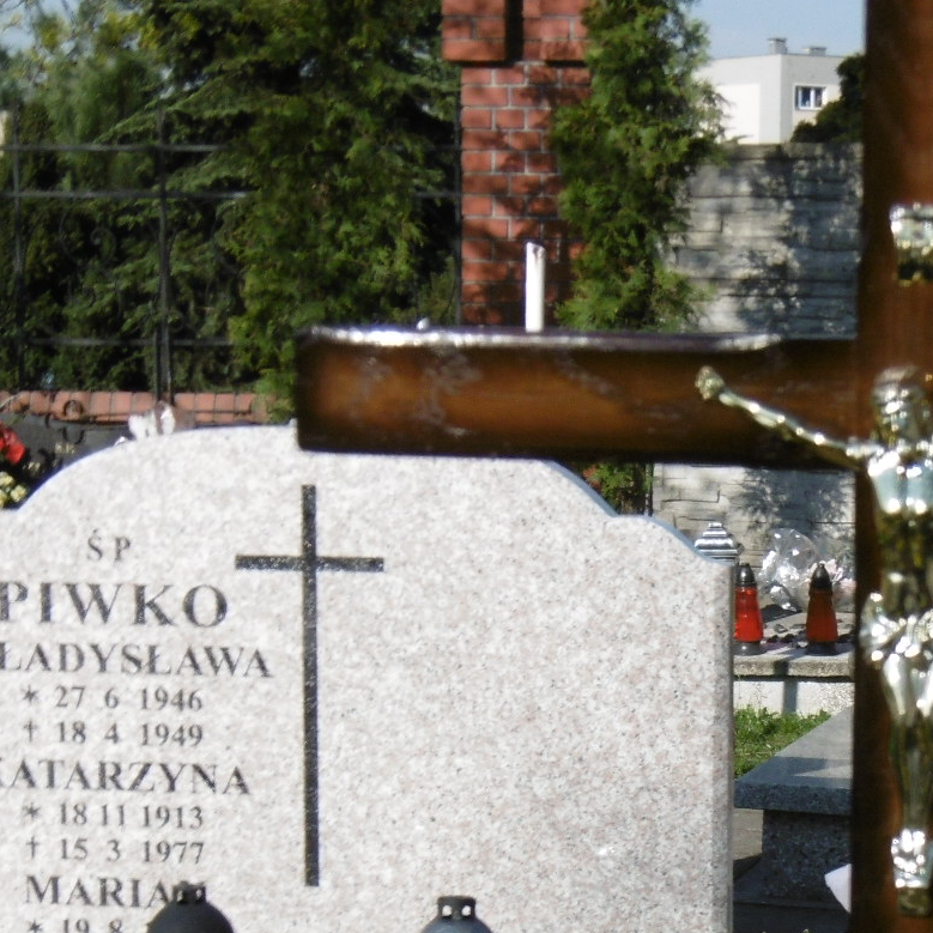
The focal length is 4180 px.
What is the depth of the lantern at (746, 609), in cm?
1103.4
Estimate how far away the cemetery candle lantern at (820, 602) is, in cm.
1103.4
